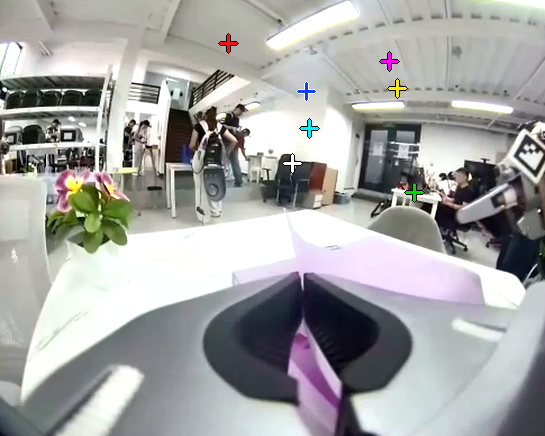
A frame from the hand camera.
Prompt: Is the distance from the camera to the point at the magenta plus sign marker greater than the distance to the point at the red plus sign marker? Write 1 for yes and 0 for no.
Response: 0

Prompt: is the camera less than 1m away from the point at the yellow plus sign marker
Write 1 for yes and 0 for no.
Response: 0

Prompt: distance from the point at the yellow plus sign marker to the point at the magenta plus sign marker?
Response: 1.06m

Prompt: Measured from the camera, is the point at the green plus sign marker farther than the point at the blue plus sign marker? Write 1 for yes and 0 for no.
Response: 0

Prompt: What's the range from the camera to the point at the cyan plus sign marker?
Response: 3.50m

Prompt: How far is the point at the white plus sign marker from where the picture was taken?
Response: 3.59m

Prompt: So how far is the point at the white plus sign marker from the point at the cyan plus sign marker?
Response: 0.95m

